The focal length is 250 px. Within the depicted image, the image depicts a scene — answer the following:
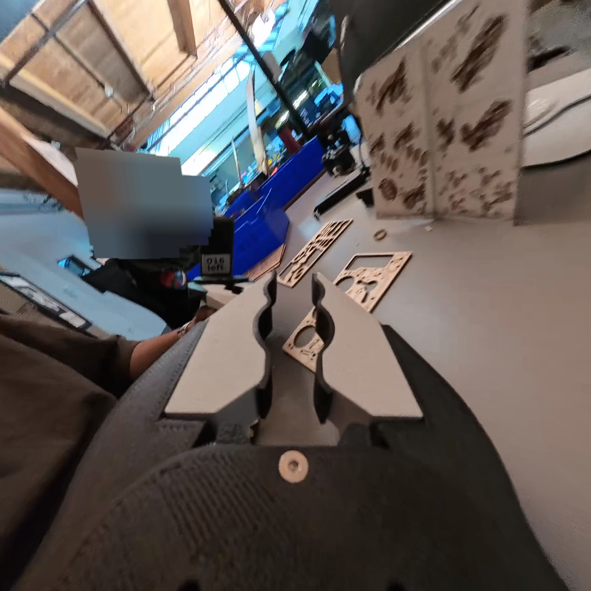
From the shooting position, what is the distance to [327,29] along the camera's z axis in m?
4.732

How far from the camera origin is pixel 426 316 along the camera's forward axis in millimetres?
206

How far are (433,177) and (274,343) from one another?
0.270m

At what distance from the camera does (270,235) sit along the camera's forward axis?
603 millimetres

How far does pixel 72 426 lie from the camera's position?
0.278 m

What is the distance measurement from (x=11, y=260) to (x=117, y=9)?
3597 mm

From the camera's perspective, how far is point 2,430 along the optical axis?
0.782 ft

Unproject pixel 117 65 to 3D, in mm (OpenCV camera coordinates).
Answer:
(-2874, -3713, 4002)

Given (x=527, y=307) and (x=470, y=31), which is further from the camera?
(x=470, y=31)

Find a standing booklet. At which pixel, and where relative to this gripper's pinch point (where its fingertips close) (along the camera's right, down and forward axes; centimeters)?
[441, 144], offset (14.2, -13.3, 8.8)

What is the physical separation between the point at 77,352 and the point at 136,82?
6.491 metres

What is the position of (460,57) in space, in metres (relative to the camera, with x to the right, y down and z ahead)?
(0.130, -0.187, 0.195)

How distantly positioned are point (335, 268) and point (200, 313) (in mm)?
197

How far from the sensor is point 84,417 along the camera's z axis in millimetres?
294

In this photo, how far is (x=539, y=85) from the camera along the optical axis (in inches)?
13.17

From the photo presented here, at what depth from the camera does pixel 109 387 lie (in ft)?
1.302

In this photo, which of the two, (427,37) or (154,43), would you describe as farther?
(154,43)

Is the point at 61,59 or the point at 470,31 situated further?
the point at 61,59
